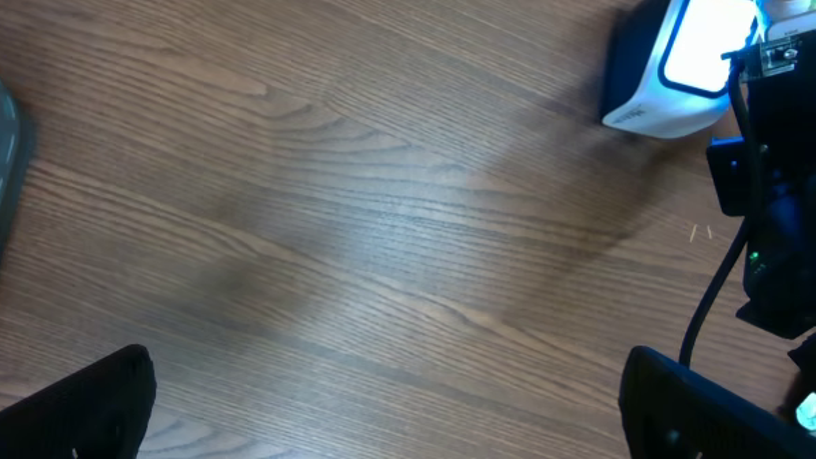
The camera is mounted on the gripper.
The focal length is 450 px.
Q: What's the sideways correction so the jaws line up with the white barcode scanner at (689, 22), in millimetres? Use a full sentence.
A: Compared with the fingertips, the white barcode scanner at (689, 22) sits off to the side by 251 mm right.
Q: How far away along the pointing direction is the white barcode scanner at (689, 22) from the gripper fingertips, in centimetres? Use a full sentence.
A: The forward distance from the fingertips along the gripper's pointing direction to the white barcode scanner at (689, 22) is 31.9 cm.
